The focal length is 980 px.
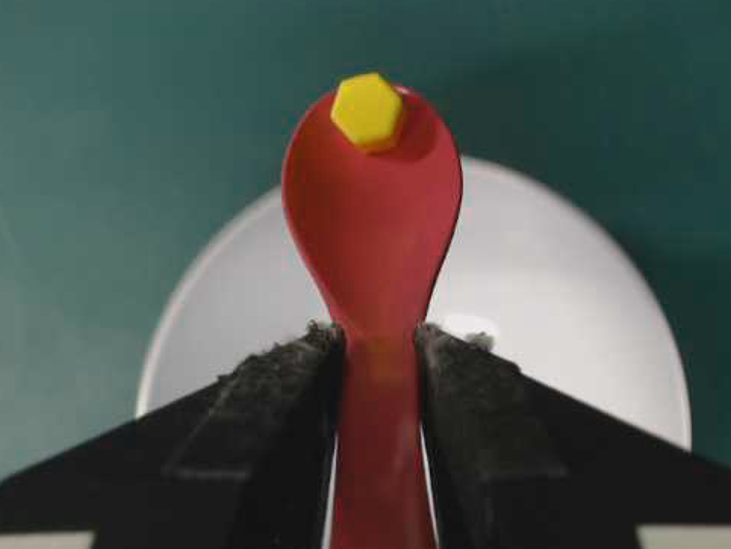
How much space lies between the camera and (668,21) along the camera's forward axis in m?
0.342

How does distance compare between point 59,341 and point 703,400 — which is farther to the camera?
point 59,341

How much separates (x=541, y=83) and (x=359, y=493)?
235 mm

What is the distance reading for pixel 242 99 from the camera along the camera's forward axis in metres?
0.372

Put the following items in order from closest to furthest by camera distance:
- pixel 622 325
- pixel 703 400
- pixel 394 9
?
pixel 622 325
pixel 703 400
pixel 394 9

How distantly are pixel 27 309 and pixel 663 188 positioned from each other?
236 mm

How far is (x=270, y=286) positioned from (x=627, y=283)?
108 mm

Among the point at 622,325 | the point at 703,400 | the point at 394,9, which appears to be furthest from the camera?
the point at 394,9

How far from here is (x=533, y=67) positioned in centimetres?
34.9

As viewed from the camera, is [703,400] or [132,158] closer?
[703,400]

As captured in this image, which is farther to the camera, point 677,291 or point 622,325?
point 677,291

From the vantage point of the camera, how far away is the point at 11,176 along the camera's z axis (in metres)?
0.387

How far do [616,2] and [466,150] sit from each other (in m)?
0.074

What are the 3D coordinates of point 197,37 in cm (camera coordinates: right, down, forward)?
(-6.4, -9.0, 38.1)

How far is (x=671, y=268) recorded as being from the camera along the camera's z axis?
32.5 cm

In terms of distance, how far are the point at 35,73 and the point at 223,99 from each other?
8.0cm

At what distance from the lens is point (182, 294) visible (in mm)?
283

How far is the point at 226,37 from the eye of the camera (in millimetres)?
378

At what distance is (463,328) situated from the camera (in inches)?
12.58

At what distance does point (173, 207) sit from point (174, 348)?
0.096m

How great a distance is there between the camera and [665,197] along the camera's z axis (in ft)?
1.083

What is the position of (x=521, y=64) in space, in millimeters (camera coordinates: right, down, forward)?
(55, -74, 350)

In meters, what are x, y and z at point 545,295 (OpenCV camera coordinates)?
(0.055, 0.006, 0.299)
